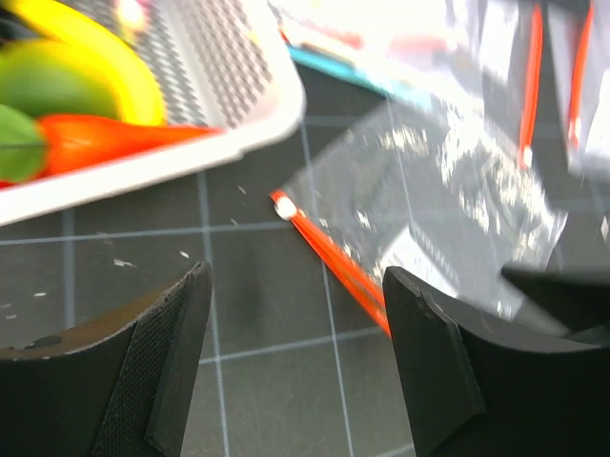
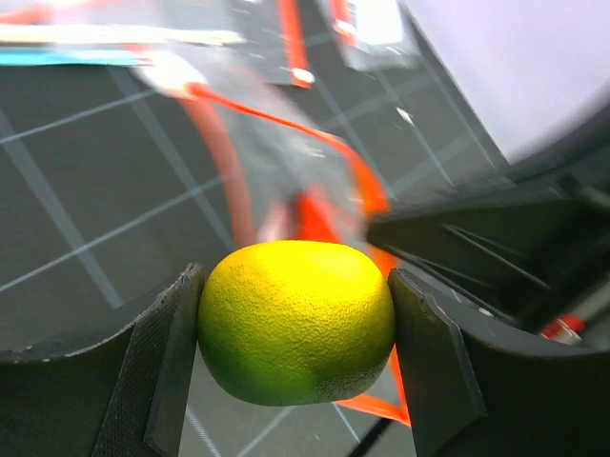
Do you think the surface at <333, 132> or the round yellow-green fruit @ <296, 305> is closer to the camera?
round yellow-green fruit @ <296, 305>
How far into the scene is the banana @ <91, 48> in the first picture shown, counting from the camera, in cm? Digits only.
28.1
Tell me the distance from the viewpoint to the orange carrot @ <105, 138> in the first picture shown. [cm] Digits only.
23.6
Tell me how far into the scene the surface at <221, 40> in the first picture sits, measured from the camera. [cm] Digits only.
30.4
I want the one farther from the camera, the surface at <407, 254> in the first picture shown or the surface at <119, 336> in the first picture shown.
surface at <407, 254> in the first picture shown
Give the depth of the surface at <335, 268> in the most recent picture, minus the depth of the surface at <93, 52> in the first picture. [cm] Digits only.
-15.1
